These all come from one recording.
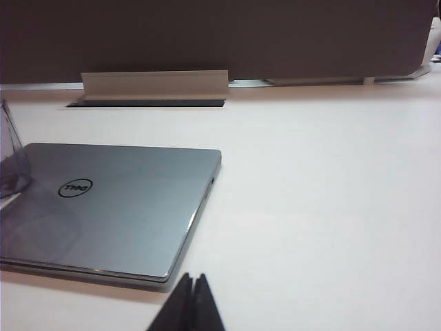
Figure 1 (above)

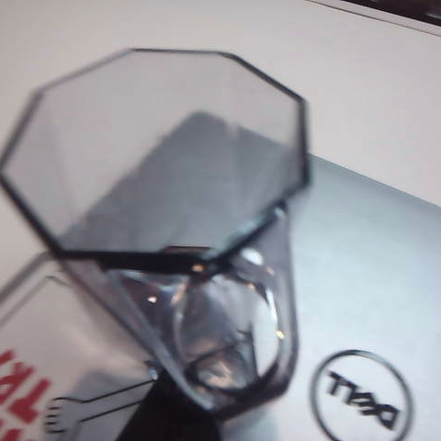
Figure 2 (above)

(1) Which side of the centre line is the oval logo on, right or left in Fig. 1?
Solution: Left.
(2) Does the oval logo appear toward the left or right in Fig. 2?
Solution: Right.
